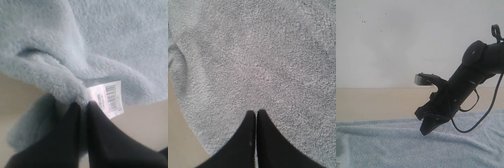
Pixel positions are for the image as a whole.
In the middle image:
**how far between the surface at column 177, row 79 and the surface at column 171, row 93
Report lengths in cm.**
3.2 centimeters

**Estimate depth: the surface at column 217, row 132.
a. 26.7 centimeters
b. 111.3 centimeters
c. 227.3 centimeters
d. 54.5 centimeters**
a

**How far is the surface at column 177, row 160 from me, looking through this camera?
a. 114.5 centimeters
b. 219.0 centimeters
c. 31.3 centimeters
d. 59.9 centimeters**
c

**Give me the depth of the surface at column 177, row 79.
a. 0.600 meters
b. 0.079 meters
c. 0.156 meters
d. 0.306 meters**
d

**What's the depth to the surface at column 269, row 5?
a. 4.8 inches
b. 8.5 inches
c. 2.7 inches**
b

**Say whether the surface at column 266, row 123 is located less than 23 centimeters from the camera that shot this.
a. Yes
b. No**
a

